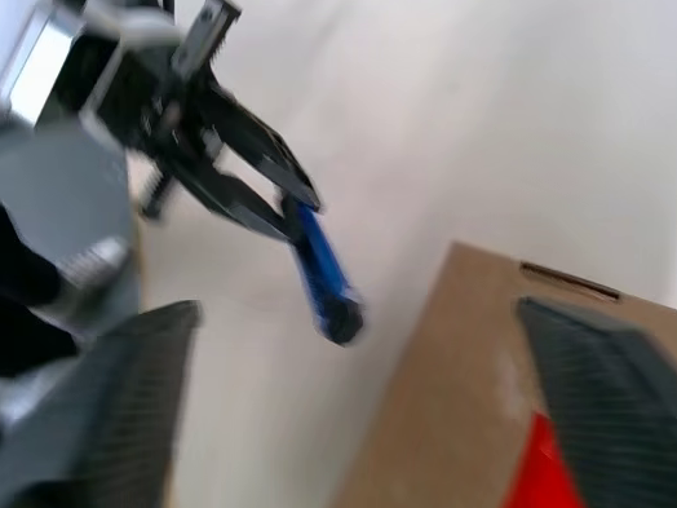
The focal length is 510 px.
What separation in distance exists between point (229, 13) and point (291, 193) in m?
0.074

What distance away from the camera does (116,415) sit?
6.1 centimetres

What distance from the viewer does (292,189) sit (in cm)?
20.7

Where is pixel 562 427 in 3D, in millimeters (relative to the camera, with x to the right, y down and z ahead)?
(37, 29, 84)

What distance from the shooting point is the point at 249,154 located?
0.211 meters

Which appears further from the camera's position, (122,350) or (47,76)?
(47,76)

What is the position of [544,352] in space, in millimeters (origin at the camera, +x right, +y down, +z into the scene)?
(37, 18, 91)

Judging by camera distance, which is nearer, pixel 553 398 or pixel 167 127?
pixel 553 398

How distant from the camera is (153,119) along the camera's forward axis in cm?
20.4

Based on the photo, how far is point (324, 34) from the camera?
36.4cm

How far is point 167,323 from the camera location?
3.39 inches

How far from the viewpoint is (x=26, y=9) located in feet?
0.465

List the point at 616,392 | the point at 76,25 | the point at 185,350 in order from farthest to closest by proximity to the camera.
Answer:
the point at 76,25 → the point at 185,350 → the point at 616,392

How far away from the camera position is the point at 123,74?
7.69 inches

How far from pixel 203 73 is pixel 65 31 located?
0.068 meters

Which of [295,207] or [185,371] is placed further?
[295,207]

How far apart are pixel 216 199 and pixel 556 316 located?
0.508 feet

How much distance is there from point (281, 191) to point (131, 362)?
0.500ft

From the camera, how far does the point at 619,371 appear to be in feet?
0.221

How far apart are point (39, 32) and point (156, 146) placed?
0.234 feet

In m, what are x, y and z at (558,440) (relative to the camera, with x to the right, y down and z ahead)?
(0.037, 0.032, 0.085)

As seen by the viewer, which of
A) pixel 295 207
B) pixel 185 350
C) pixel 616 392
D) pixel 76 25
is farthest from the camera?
pixel 295 207

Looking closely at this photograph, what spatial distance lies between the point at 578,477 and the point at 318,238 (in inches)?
4.97
